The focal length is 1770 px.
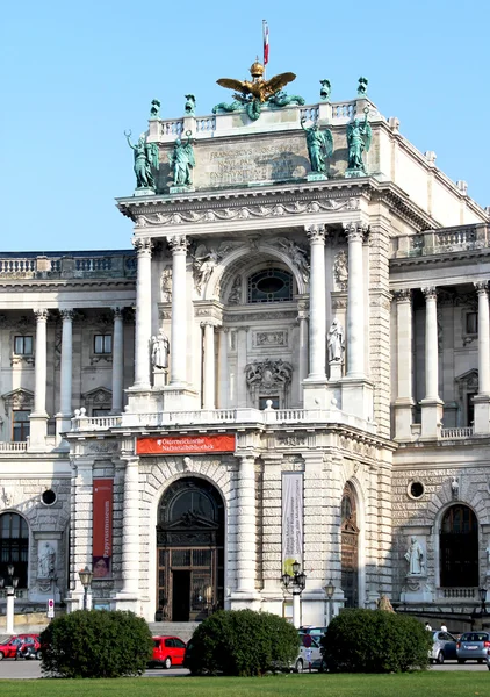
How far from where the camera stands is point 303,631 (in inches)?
2746

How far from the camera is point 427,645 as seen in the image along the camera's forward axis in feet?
193

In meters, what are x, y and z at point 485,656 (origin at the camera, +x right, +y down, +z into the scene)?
(9.17, 11.73, 67.50)

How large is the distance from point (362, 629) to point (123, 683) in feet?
28.1

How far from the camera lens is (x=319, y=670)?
2415 inches

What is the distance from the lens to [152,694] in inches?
1889

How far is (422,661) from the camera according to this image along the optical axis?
58625 millimetres

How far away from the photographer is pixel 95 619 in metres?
57.1

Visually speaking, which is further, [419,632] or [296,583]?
[296,583]

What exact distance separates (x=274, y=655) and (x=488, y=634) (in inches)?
577

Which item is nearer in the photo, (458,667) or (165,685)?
(165,685)

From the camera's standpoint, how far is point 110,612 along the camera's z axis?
58500mm

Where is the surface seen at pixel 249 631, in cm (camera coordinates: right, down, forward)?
(13, 911, 5716)

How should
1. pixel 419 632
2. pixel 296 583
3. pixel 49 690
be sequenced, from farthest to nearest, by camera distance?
pixel 296 583, pixel 419 632, pixel 49 690

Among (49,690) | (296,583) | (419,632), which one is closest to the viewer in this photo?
(49,690)

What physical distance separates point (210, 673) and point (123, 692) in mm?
10316

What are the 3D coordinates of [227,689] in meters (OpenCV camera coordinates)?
(-0.51, 9.56, 49.78)

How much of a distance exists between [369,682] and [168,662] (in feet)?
54.8

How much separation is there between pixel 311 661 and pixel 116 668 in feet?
27.1

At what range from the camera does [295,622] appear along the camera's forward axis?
75.7m

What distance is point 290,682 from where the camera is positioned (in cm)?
5359

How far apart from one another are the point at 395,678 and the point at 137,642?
878 cm

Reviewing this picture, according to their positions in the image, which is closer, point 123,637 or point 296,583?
point 123,637
